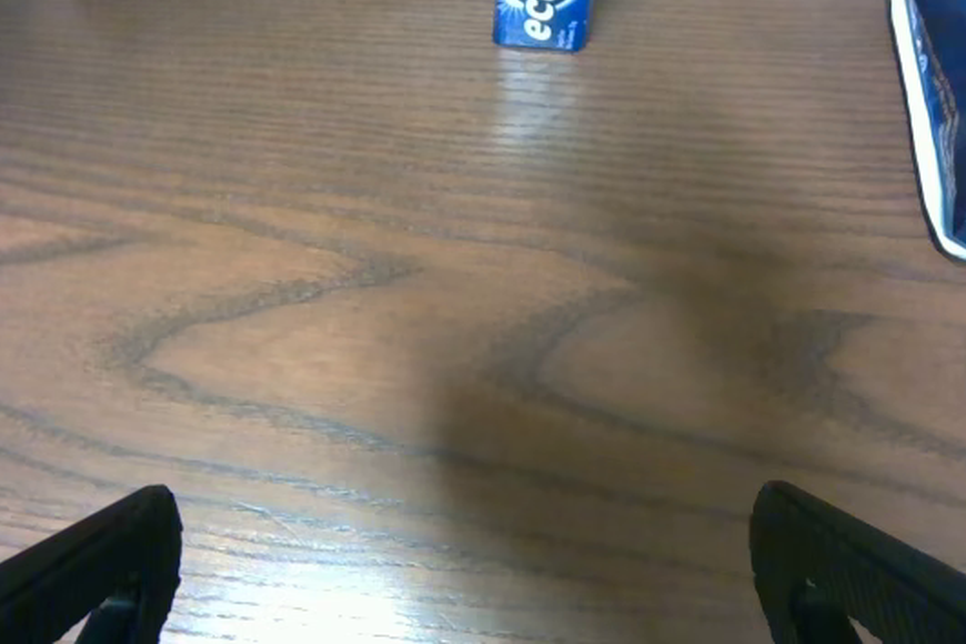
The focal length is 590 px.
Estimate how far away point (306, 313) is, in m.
0.212
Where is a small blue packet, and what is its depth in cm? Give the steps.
Pixel: (557, 19)
Edge pixels: (495, 20), (588, 20)
Apparent size = 588 - 495 = 93 px
True size ≈ 3.7 cm
Depth = focal length · true size / apparent size = 590 · 3.7 / 93 = 23.5 cm
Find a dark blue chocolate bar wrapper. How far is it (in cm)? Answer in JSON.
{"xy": [961, 46], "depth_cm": 21.4}
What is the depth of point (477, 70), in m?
0.244
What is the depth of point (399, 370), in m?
0.203
